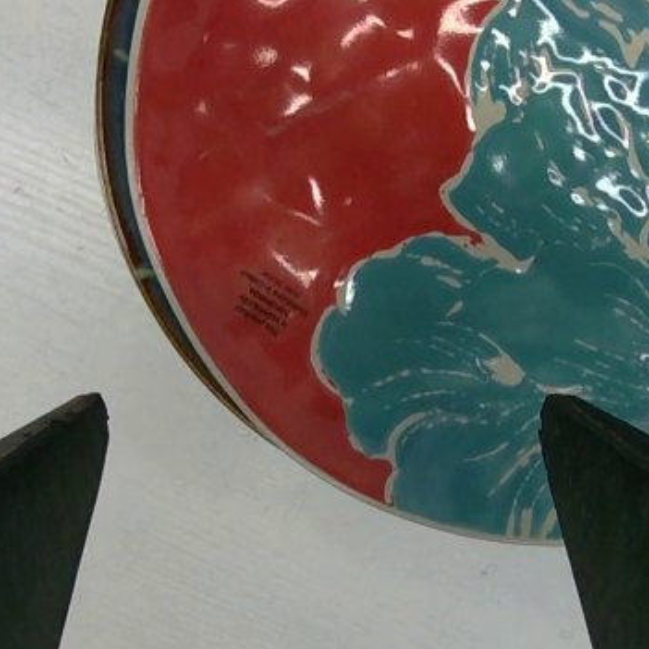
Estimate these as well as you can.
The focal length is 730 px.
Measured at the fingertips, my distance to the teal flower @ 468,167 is 8.2 cm.
